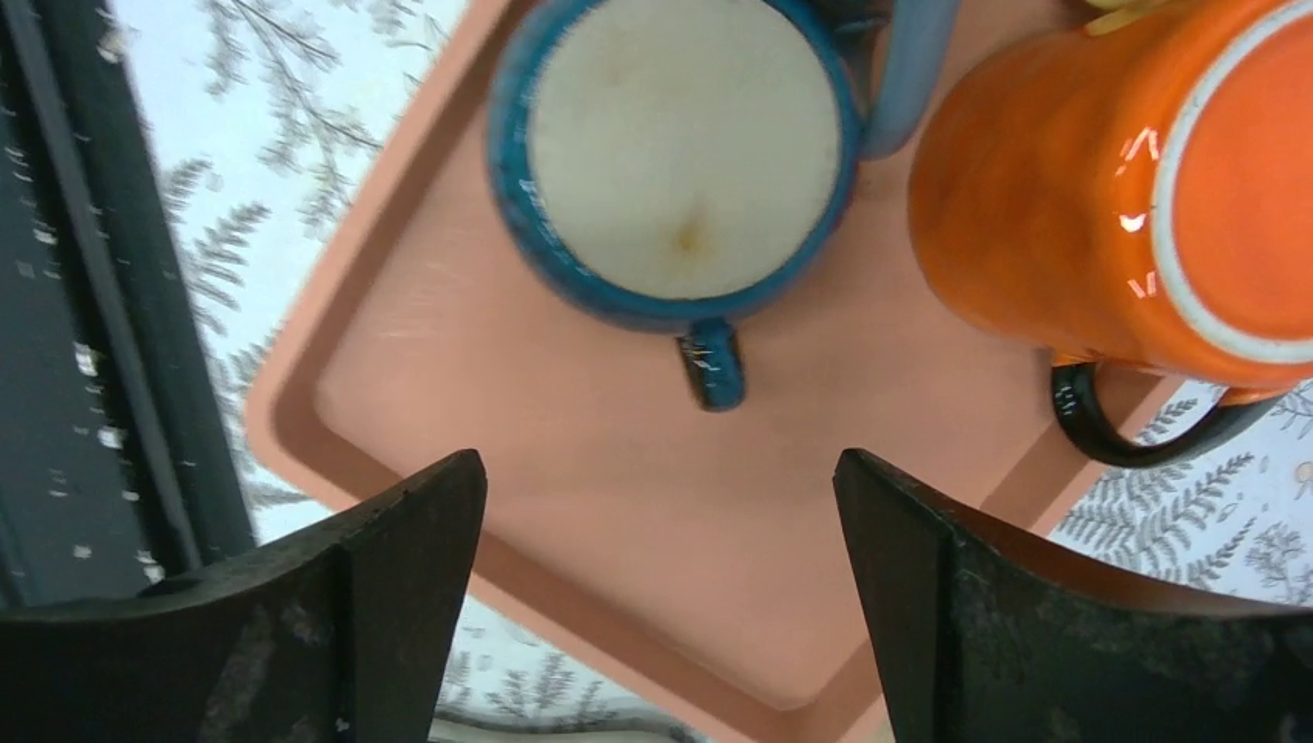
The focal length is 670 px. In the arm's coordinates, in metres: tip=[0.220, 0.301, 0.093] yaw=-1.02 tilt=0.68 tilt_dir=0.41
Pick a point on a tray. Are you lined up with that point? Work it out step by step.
Tray: at (663, 558)
Going straight down, the gripper lands at: (638, 394)
Error right in the image ≈ 0.007 m
Error up in the image ≈ -0.059 m
Image right, in the arm's axes = (cos(yaw), sin(yaw)) = (cos(-1.02), sin(-1.02)) = (0.523, -0.852)
Image up, in the arm's axes = (-sin(yaw), cos(yaw)) = (0.852, 0.523)
Move = error right * image right + error up * image up = 0.007 * (0.523, -0.852) + (-0.059) * (0.852, 0.523) = (-0.047, -0.037) m
Goal = tip + move = (0.220, 0.301) + (-0.047, -0.037) = (0.173, 0.264) m
Length of the move = sqrt((-0.047)^2 + (-0.037)^2) = 0.060 m
Lined up (within 0.02 m)? 0.060 >= 0.02, so no
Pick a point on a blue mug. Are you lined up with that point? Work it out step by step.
Blue mug: at (891, 112)
Going straight down, the gripper lands at: (638, 394)
Error right in the image ≈ 0.052 m
Error up in the image ≈ 0.076 m
Image right, in the arm's axes = (cos(yaw), sin(yaw)) = (cos(-1.02), sin(-1.02)) = (0.523, -0.852)
Image up, in the arm's axes = (-sin(yaw), cos(yaw)) = (0.852, 0.523)
Move = error right * image right + error up * image up = 0.052 * (0.523, -0.852) + 0.076 * (0.852, 0.523) = (0.092, -0.005) m
Goal = tip + move = (0.220, 0.301) + (0.092, -0.005) = (0.312, 0.296) m
Length of the move = sqrt(0.092^2 + (-0.005)^2) = 0.092 m
Lined up (within 0.02 m)? 0.092 >= 0.02, so no
